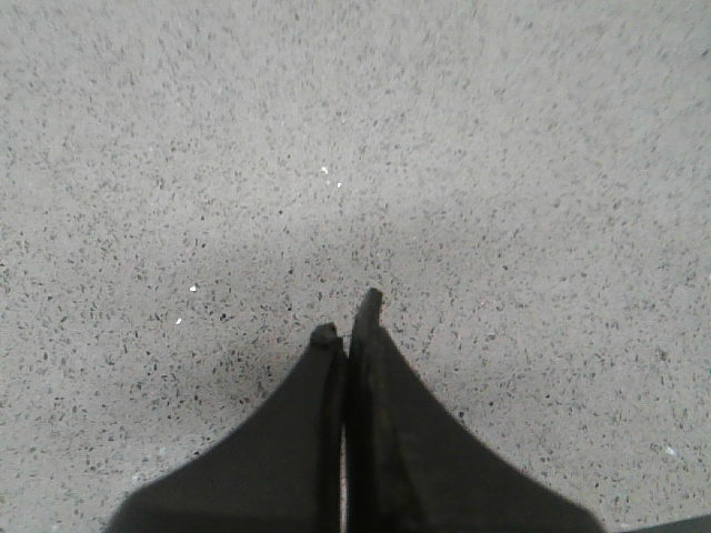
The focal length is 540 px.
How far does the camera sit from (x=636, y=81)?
32.8 cm

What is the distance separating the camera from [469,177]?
30.6cm

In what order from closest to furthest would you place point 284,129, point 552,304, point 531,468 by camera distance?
1. point 531,468
2. point 552,304
3. point 284,129

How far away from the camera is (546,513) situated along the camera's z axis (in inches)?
2.37

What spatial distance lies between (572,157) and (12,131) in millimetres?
311

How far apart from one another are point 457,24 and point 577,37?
74 mm

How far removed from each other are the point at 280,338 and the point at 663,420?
0.642 ft

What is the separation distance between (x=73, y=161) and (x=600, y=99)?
0.30m

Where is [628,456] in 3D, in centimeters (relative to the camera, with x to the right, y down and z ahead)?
(13.3, 10.5, 26.8)

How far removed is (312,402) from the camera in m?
0.09

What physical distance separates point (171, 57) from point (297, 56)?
0.237 ft

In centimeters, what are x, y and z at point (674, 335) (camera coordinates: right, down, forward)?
(16.6, 4.9, 28.6)

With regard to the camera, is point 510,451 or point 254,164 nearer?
point 510,451

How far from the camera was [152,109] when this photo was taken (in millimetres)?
307

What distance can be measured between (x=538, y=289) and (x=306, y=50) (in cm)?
19.0

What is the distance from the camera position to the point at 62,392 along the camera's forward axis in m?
0.26

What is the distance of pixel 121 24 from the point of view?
32.1 centimetres

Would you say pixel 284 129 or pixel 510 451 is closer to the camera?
pixel 510 451

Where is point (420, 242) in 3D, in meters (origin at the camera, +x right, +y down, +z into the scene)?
(0.035, 0.000, 0.293)

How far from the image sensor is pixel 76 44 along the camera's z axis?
31.6 centimetres

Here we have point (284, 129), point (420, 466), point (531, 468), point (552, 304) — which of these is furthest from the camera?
point (284, 129)

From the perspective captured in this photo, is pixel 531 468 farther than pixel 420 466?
Yes

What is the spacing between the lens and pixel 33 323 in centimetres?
27.2
